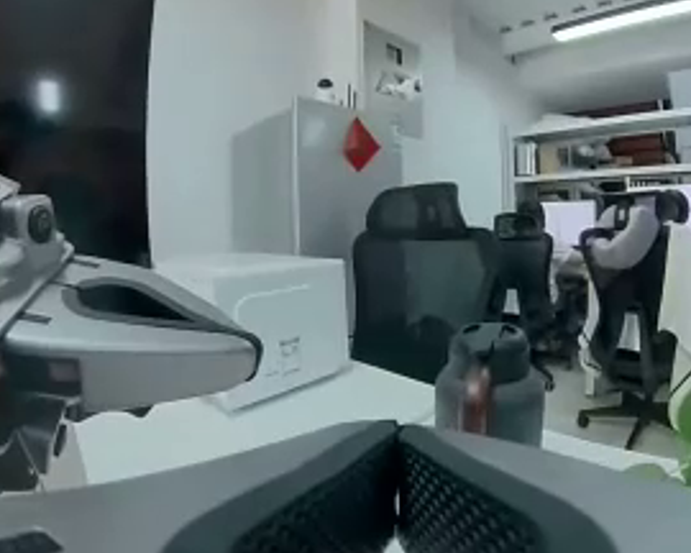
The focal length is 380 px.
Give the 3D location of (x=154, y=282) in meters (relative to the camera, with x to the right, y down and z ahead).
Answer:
(-0.100, 0.005, 0.197)

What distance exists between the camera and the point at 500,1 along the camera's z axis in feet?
8.002

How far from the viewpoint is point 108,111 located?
2.536 feet

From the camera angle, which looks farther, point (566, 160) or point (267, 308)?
point (566, 160)

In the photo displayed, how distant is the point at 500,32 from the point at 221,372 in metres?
3.878

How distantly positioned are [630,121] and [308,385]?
2.984 m

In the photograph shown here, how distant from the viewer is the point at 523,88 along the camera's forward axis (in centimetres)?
330.0

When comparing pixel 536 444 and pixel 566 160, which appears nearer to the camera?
pixel 536 444

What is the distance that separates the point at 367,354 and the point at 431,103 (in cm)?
161.3

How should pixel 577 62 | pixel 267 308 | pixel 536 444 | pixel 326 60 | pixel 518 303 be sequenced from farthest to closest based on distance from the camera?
pixel 577 62
pixel 518 303
pixel 326 60
pixel 267 308
pixel 536 444

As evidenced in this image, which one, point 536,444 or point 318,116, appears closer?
point 536,444

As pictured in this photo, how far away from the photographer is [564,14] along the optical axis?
2.485 metres

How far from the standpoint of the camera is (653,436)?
1.473m

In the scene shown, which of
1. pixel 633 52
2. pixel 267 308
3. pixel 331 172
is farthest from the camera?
pixel 633 52

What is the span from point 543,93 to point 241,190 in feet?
11.592

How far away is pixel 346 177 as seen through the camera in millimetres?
1342

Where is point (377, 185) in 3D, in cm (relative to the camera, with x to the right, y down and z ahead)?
(11.7, -34.5, 143.1)

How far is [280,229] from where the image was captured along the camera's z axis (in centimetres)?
135.0

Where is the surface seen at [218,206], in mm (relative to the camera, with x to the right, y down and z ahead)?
(-549, -294, 1629)

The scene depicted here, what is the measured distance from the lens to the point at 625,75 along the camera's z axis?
2.803m

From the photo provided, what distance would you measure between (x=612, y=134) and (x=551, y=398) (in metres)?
2.346

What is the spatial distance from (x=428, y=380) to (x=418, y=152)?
143.2 cm

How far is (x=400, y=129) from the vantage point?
6.554ft
